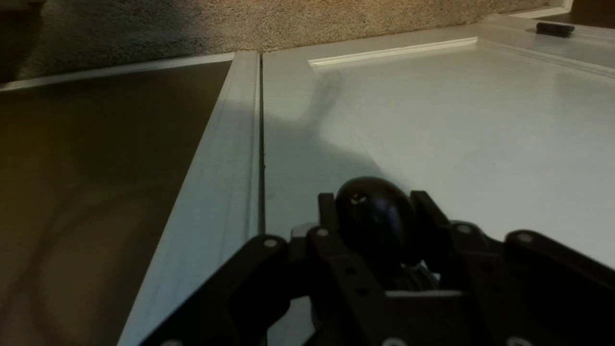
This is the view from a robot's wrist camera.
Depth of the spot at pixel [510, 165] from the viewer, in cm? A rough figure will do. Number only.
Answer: 32
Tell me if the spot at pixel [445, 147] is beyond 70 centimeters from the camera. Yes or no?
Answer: No
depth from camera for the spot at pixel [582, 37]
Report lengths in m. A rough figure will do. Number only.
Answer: 0.67
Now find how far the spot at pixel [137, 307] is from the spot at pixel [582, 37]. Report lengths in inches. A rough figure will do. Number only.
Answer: 33
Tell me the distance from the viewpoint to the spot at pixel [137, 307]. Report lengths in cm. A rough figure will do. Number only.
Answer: 20
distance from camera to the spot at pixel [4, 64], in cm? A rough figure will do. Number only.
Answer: 88
